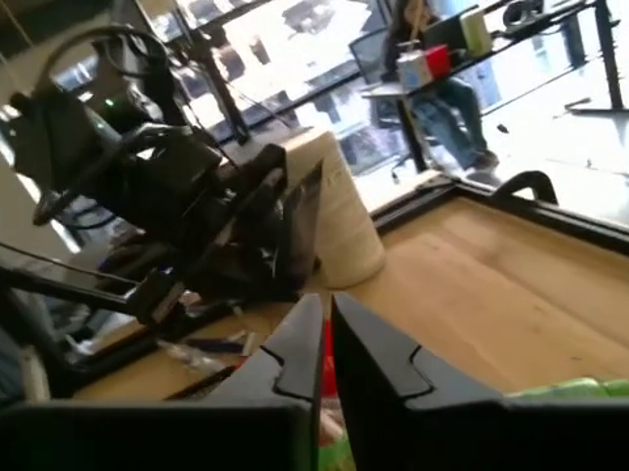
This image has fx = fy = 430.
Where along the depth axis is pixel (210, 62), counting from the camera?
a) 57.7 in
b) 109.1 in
a
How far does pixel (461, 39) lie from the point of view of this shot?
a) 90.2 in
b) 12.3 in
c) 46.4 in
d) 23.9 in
a
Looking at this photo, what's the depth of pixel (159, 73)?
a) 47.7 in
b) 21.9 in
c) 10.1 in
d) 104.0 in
b
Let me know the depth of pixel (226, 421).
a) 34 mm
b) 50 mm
a
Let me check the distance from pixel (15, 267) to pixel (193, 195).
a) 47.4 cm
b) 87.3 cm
a
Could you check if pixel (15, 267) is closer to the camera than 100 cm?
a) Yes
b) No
a
